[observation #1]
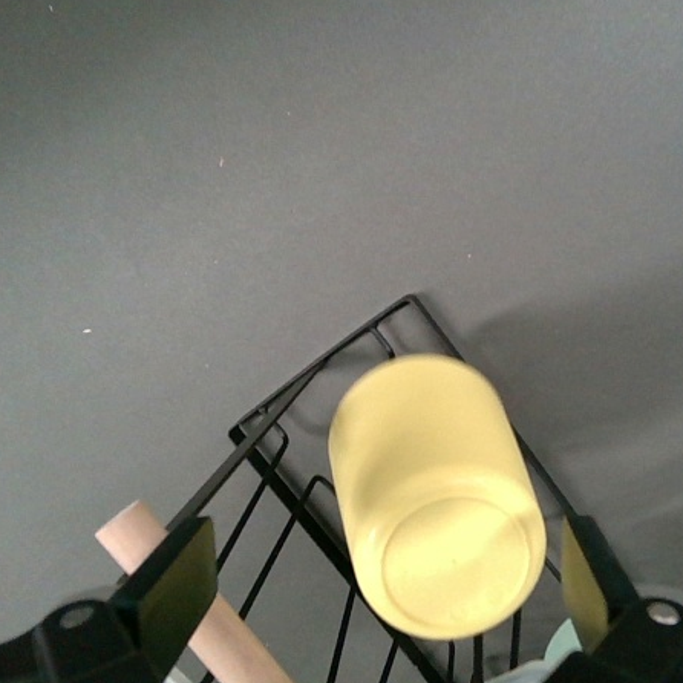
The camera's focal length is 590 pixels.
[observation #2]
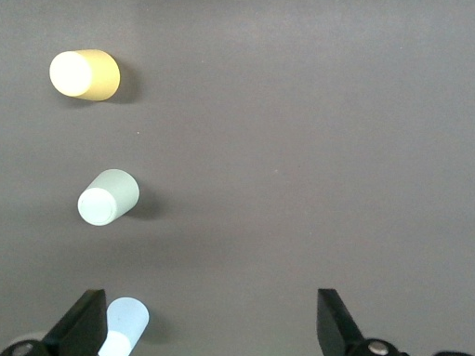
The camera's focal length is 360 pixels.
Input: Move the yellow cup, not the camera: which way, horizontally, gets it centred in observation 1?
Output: Left
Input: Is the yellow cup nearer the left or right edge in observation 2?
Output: Left
